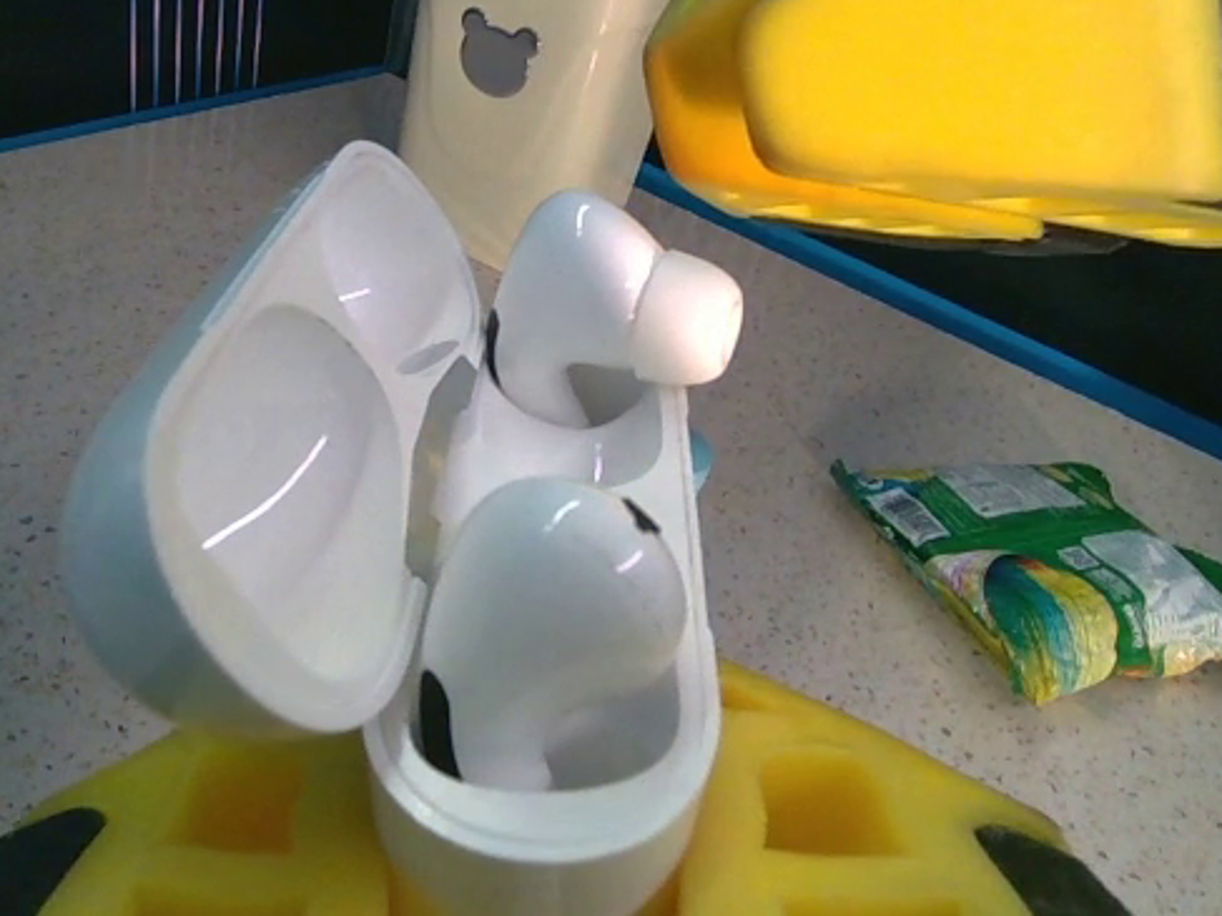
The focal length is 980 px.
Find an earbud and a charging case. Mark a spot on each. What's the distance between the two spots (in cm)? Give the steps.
Earbud: pixel (558, 608), depth ≈ 5.4 cm
Charging case: pixel (262, 490), depth ≈ 5.5 cm
Offset in the image plane ≈ 1.8 cm
Depth offset = 5.5 - 5.4 = 0.1 cm
Total distance = sqrt(offset in the image plane^2 + depth offset^2) = sqrt(1.8^2 + 0.1^2) = 1.8 cm
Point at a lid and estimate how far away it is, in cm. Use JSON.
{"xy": [284, 415], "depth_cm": 6.1}
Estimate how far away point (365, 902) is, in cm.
5.3
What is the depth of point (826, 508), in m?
0.45
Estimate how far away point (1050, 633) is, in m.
0.37
